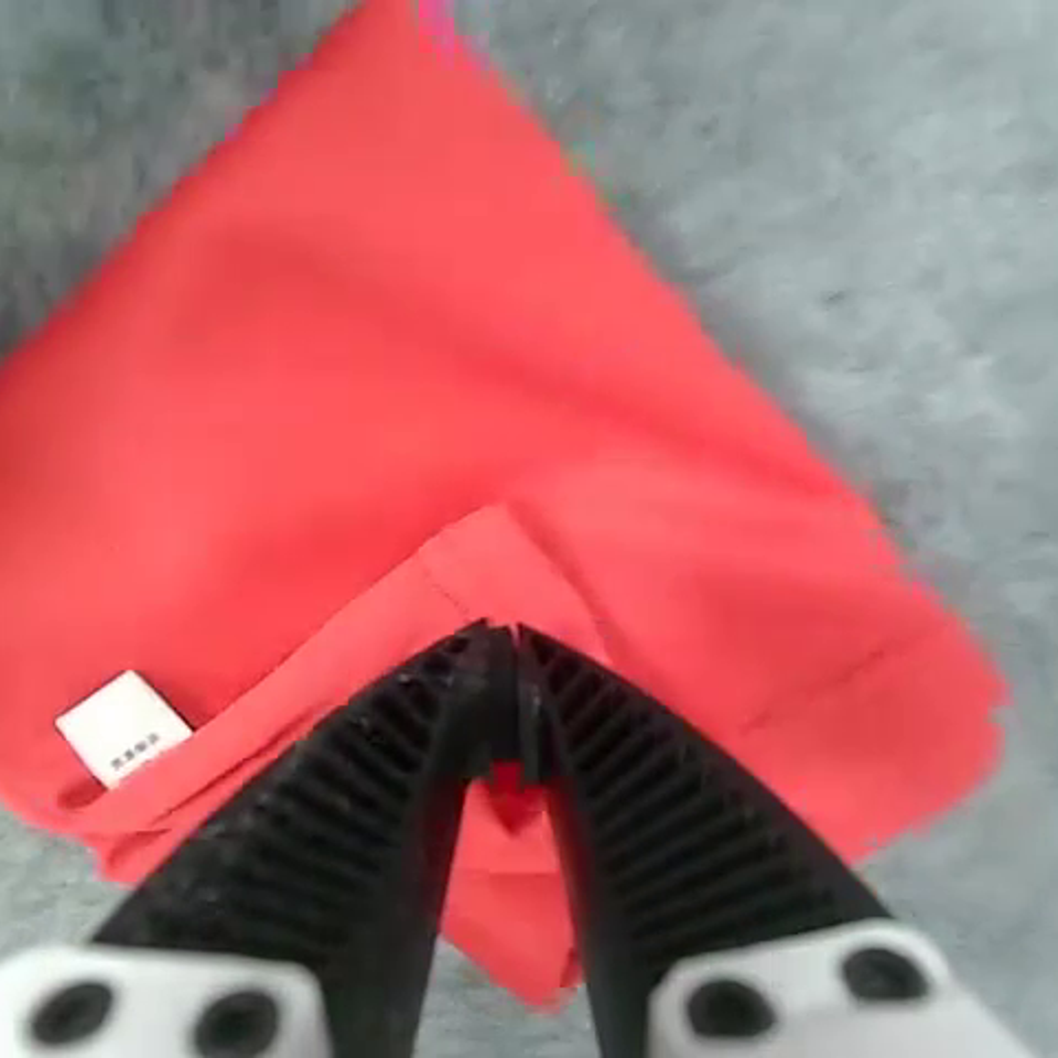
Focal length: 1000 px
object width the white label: 2.1 cm
